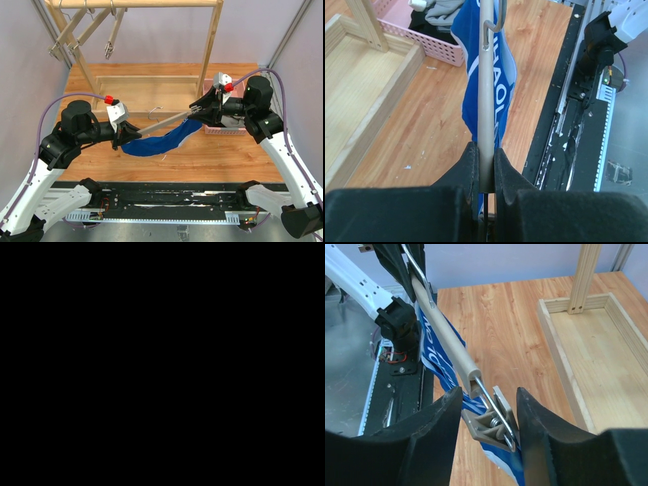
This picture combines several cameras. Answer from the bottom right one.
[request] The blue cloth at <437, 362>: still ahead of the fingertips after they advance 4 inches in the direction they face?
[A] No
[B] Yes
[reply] A
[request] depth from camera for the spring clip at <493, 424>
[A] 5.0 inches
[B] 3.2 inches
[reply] A
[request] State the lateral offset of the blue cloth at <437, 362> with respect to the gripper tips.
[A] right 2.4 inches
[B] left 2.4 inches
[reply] B
